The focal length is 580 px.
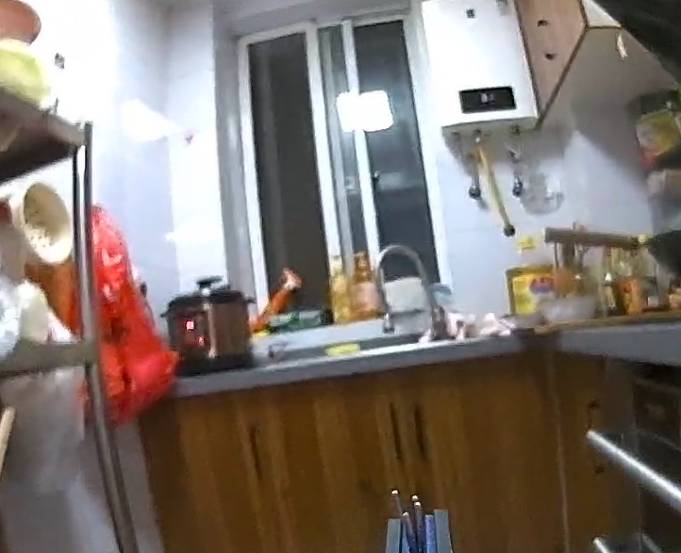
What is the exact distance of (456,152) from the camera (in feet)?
6.929

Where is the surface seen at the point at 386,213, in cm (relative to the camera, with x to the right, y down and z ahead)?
(17.5, -25.0, 228.6)

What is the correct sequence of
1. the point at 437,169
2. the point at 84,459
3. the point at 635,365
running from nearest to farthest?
the point at 635,365 < the point at 84,459 < the point at 437,169

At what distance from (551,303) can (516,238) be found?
1.512 feet

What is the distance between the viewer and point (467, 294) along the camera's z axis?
2.048 meters

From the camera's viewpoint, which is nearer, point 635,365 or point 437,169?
point 635,365

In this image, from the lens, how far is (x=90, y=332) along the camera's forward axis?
0.899 m

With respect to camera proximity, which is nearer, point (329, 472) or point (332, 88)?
point (329, 472)

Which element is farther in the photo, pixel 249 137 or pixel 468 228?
pixel 249 137

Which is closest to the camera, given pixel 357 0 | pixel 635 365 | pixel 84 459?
pixel 635 365

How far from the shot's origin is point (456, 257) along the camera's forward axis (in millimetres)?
2094

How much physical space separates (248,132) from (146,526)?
1604 millimetres

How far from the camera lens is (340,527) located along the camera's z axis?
150.4cm

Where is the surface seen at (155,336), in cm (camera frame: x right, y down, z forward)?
(-50.1, 14.6, 151.1)

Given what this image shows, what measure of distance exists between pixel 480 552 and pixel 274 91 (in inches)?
77.42

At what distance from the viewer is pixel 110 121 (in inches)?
70.03

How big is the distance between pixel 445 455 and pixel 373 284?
841 mm

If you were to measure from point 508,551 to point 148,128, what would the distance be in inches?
73.49

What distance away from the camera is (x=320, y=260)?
230.3 cm

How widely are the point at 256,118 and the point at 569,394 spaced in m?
1.747

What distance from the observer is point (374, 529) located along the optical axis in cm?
148.8

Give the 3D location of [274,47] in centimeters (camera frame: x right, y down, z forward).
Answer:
(-31.5, -102.9, 245.2)

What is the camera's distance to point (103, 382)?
90.4 cm
